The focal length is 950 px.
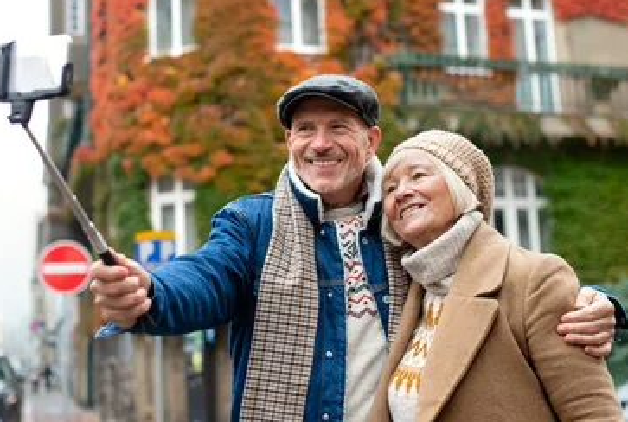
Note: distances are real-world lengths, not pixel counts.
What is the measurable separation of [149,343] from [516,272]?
13297mm

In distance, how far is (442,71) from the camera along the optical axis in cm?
1666

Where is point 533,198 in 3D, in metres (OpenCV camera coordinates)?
(4.02, -0.24, 17.46)

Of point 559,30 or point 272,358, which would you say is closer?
point 272,358

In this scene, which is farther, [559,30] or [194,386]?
[559,30]

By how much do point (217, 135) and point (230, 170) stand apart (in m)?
0.60

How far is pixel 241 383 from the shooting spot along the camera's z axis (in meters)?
2.70

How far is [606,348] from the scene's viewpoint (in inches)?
97.8

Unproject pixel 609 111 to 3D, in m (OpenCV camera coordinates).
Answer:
(5.58, -1.88, 17.94)

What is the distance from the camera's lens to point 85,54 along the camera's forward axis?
21.3 meters

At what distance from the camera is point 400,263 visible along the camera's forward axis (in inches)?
110

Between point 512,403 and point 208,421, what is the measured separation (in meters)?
11.2

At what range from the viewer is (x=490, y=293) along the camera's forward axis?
2.54 metres

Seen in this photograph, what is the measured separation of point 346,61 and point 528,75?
12.3 ft

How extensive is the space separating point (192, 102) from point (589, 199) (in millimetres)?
7552

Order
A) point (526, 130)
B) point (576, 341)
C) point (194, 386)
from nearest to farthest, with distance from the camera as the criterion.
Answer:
point (576, 341), point (194, 386), point (526, 130)

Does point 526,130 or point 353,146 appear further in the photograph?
point 526,130

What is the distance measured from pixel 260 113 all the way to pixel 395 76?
8.49 feet

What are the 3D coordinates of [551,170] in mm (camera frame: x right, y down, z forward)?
(4336, -749, 17427)

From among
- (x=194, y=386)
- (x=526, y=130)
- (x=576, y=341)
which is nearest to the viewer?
(x=576, y=341)

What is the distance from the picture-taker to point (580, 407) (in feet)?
8.01

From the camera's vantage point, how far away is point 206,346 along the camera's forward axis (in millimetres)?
13702

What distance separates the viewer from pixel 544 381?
2.47 metres
